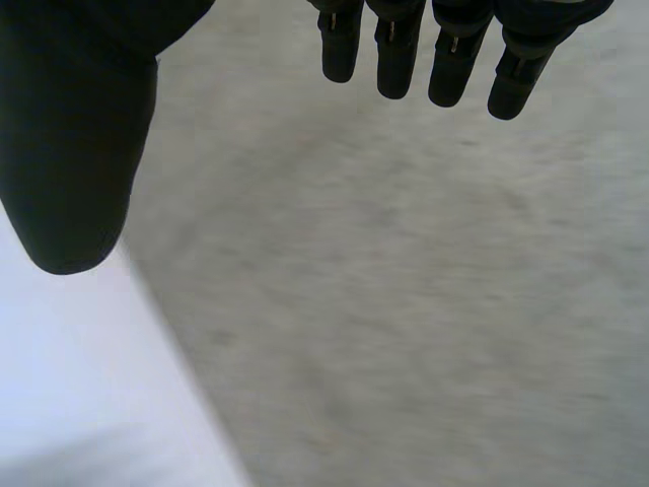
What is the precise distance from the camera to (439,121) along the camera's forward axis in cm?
66.9

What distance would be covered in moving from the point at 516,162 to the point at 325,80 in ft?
1.168

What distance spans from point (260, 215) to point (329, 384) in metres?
0.289

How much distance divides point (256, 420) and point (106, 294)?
27.8 cm

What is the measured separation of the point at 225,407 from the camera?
599mm

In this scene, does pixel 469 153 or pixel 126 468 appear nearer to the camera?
pixel 126 468

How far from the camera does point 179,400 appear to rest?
21.33 inches

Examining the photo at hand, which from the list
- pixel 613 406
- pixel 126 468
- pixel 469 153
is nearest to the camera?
pixel 126 468

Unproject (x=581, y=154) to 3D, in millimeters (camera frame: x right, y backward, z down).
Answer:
(409, -622, -134)

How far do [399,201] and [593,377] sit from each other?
368 mm

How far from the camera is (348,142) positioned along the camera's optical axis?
681 millimetres

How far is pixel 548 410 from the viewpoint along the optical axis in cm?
54.1

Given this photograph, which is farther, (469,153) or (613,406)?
(469,153)

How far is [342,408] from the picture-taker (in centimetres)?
57.7

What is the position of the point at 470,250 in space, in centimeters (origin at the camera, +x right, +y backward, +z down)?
(22.7, -60.9, 1.5)

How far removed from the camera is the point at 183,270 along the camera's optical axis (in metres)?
0.663

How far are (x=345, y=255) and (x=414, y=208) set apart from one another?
13.3cm

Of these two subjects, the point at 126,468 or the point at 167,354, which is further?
the point at 167,354

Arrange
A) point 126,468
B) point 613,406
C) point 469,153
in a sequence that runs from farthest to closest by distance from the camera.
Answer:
point 469,153 > point 613,406 > point 126,468

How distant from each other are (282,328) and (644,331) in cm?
51.3

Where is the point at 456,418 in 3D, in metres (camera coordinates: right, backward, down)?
(0.189, -0.553, 0.249)

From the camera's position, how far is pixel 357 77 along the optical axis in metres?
0.709

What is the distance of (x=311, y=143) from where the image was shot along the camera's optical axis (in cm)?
69.0
